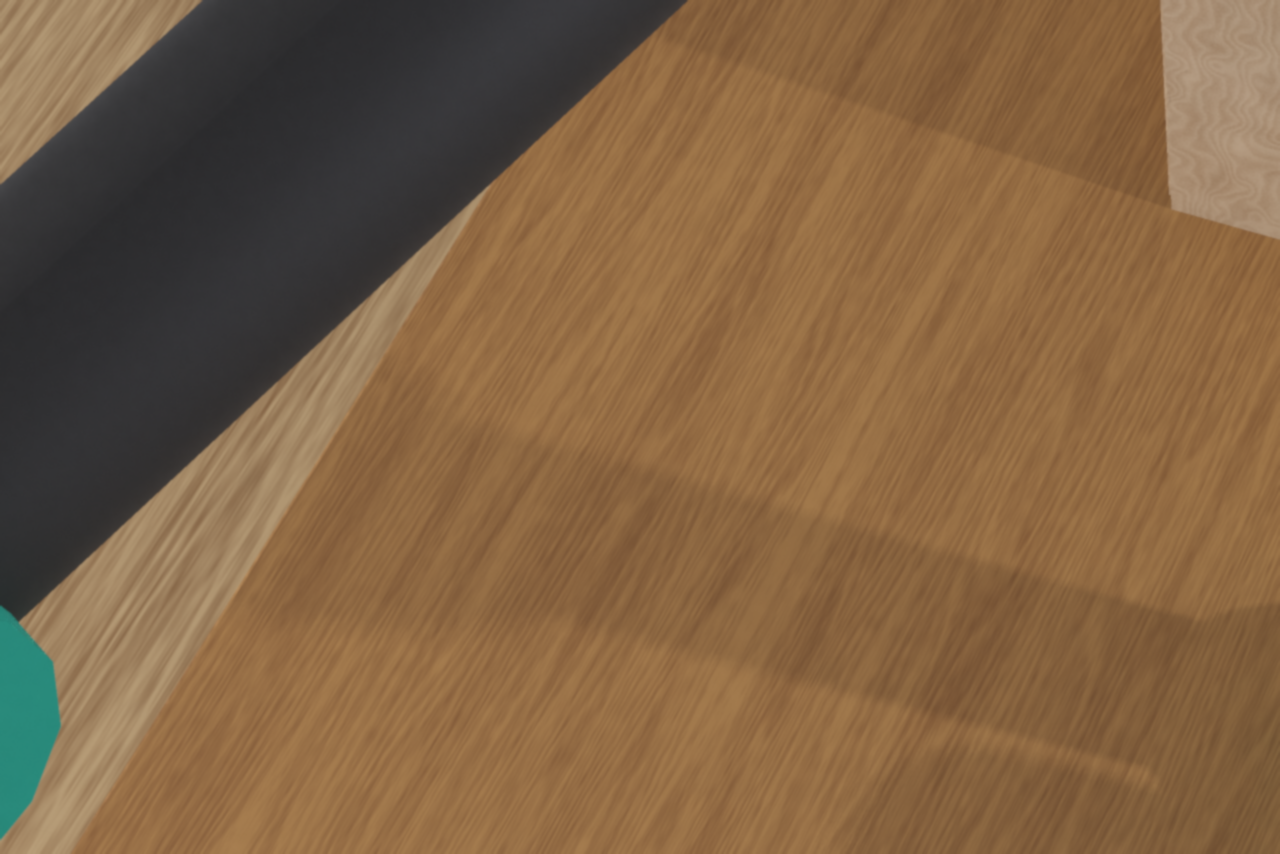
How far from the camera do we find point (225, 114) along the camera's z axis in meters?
0.58

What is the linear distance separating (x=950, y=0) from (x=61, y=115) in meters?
1.15

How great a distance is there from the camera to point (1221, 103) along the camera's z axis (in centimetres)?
128.1

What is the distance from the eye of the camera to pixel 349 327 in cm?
230.2

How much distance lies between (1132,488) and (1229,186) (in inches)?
4.93

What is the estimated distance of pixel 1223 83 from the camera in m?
1.27

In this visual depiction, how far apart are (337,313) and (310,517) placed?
0.72 meters

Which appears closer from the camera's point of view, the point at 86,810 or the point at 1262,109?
the point at 1262,109

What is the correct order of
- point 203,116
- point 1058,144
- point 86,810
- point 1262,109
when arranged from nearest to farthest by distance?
point 203,116 → point 1262,109 → point 1058,144 → point 86,810

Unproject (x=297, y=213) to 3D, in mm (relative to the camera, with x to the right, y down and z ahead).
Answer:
(-55, -35, 582)

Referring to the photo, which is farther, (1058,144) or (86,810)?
(86,810)

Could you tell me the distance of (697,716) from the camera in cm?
124.5

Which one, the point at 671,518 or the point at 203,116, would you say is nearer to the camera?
the point at 203,116

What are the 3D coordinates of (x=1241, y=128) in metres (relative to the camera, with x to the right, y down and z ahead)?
(0.215, -0.107, 1.287)

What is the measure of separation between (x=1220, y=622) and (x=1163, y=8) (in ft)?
0.70

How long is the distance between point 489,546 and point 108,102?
2.346ft

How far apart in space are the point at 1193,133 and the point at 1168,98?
1.8 cm

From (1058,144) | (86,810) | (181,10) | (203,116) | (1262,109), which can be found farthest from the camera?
(181,10)

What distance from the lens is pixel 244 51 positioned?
1.917 ft

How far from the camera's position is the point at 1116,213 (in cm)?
134.6

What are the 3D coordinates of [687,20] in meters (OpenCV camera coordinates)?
(0.019, -0.162, 1.435)

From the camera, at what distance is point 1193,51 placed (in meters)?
1.26

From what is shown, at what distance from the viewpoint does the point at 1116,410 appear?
1.29 meters
